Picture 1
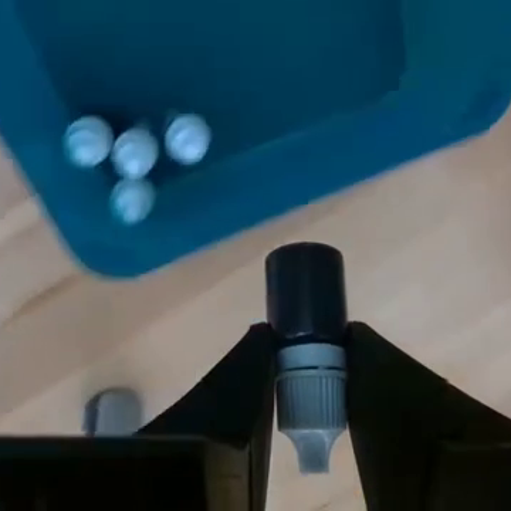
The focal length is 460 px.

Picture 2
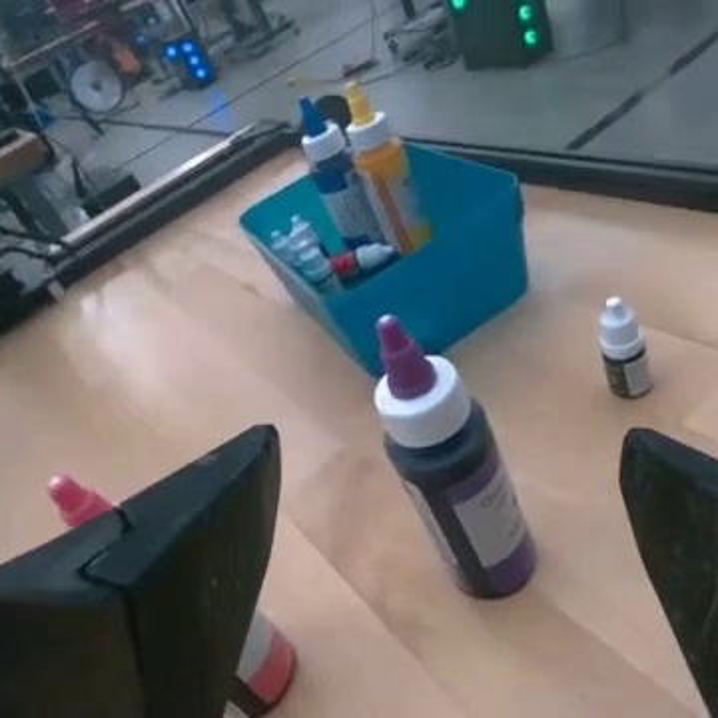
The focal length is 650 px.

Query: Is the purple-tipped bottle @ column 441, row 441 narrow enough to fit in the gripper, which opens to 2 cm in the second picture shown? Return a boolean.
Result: false
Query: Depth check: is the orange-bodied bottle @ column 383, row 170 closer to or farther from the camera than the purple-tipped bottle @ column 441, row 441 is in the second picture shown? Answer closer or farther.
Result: farther
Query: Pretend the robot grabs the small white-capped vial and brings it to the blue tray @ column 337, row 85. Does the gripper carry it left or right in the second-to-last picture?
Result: right
